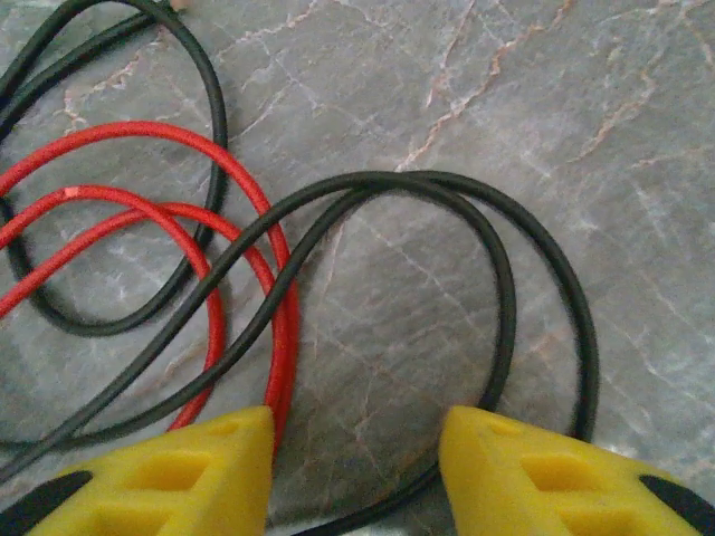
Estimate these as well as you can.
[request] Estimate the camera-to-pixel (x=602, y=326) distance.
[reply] 0.090 meters
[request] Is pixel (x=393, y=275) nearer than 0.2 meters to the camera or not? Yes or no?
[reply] Yes
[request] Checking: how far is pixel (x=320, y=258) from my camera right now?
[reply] 0.099 meters
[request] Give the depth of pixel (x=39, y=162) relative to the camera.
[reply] 0.105 meters
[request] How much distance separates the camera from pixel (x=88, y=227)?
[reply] 0.107 meters
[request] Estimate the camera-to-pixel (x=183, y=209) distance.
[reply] 0.100 meters
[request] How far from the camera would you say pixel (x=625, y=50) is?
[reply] 0.090 meters
